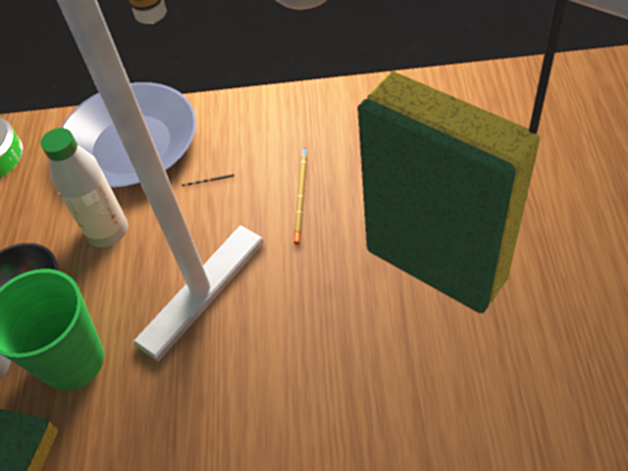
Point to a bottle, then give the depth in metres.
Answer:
(83, 188), 0.689 metres

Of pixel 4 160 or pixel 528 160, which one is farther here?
pixel 4 160

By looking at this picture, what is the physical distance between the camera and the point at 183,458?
622 mm

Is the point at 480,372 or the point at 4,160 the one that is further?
the point at 4,160

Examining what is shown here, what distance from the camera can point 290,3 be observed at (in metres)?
0.29

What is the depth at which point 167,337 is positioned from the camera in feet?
2.23

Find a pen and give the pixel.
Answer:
(300, 198)

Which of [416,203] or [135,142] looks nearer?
[416,203]

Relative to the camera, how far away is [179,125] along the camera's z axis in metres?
0.84

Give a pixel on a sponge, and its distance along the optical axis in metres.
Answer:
(443, 187), 0.305 metres

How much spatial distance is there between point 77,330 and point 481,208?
1.367 feet

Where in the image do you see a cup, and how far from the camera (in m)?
(43, 321), 0.672 m

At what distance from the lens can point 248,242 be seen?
0.73 meters

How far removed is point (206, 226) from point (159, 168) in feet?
0.70

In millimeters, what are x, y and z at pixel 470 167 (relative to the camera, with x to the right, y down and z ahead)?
(61, -27, 284)

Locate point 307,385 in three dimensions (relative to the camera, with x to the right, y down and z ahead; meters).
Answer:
(-0.006, 0.134, 0.650)

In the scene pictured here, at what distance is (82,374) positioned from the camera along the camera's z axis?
65.3 centimetres

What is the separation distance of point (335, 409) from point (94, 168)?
31.9cm

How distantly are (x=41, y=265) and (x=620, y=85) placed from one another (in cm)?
66.4

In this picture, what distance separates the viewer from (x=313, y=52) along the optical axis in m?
2.18

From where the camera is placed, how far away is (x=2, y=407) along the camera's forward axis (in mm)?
666
